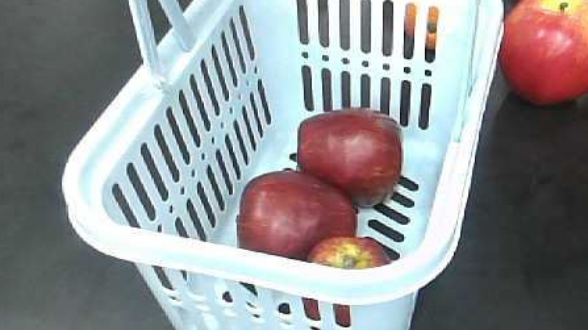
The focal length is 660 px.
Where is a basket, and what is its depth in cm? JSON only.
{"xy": [280, 42], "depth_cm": 49.3}
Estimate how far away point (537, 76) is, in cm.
53.8
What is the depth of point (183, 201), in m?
0.415
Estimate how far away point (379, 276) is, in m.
0.285
